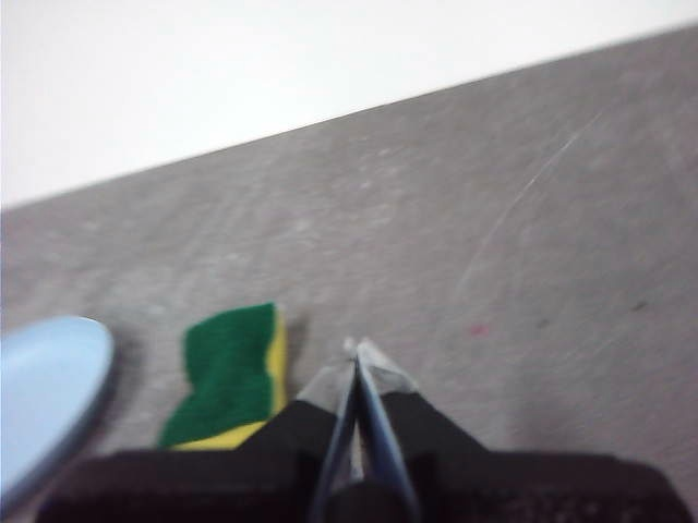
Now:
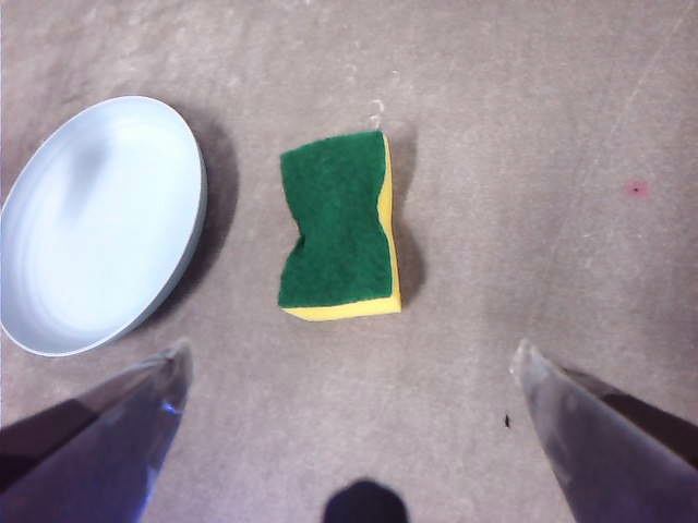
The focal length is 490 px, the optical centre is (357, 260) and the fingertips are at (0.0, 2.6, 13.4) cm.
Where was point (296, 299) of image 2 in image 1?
[176, 435]
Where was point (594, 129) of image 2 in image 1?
[442, 299]
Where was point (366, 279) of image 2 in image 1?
[248, 404]
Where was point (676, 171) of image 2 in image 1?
[503, 316]
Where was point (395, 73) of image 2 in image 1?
[293, 287]
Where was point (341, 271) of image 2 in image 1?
[224, 403]
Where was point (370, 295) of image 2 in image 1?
[247, 417]
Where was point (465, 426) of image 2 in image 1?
out of view
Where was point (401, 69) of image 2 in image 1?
[298, 284]
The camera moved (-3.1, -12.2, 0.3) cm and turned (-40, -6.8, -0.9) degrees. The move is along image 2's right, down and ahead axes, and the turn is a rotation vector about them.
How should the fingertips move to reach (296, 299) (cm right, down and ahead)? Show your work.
Match in image 1: (176, 435)
Lens distortion: small
Without the rotation = (176, 435) rotated by (40, 6.8, 0.9) degrees = (241, 76)
Disparity in y = 76 - 299 = -223 px
Pixels from centre = 76 - 260 = -184 px
Depth = (focal length · move down - pixels from centre · move ahead) / disparity = (490 · (-12.2) - (-184) · 0.3) / (-223) = (-5978 - (-55.2)) / (-223) = -5922.8 / (-223) = 26.6 cm
Right of the camera = (x - centre x) · depth / focal length = (296 - 357) · 26.6 / 490 = -3.3 cm
Down from the camera = (y - centre y) · depth / focal length = (299 - 260) · 26.6 / 490 = 2.1 cm
Offset = (right, down, depth) - fingertips = (-3.3, 2.1, 26.6) - (0.0, 2.6, 13.4) = (-3.3, -0.5, 13.2) cm
Would the fingertips close on that exact spot? no
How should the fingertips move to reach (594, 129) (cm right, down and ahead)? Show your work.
Match in image 1: (442, 299)
Lens distortion: small
Without the rotation = (442, 299) rotated by (40, 6.8, 0.9) degrees = (535, -92)
Disparity in y = -92 - 129 = -221 px
Pixels from centre = -92 - 260 = -352 px
Depth = (focal length · move down - pixels from centre · move ahead) / disparity = (490 · (-12.2) - (-352) · 0.3) / (-221) = (-5978 - (-105.6)) / (-221) = -5872.4 / (-221) = 26.6 cm
Right of the camera = (x - centre x) · depth / focal length = (594 - 357) · 26.6 / 490 = 12.9 cm
Down from the camera = (y - centre y) · depth / focal length = (129 - 260) · 26.6 / 490 = -7.1 cm
Offset = (right, down, depth) - fingertips = (12.9, -7.1, 26.6) - (0.0, 2.6, 13.4) = (12.9, -9.7, 13.2) cm
Would the fingertips close on that exact spot? no
